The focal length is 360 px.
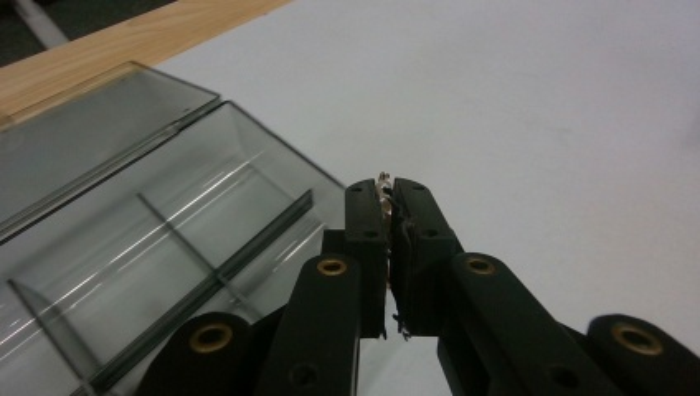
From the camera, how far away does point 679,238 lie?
211 millimetres

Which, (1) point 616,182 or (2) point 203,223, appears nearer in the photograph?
(2) point 203,223

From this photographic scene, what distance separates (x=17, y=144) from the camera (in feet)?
0.69

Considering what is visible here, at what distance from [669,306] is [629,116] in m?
0.15

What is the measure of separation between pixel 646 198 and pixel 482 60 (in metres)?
0.15

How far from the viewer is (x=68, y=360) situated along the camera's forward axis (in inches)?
5.24

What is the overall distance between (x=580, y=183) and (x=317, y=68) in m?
0.20

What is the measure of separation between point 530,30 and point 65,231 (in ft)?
1.22

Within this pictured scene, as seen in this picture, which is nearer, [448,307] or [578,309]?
[448,307]

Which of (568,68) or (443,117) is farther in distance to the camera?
(568,68)

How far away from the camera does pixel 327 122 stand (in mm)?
239

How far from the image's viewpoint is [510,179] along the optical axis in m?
0.23

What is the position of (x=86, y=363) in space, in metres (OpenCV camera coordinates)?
(-0.106, 0.068, 0.144)

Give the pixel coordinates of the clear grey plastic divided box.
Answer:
(149, 248)

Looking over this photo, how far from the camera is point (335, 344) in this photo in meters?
0.05

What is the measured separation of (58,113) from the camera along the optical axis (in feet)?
0.74

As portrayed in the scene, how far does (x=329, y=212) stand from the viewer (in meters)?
0.18

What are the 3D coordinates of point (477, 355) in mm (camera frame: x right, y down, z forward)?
(22, 27, 62)
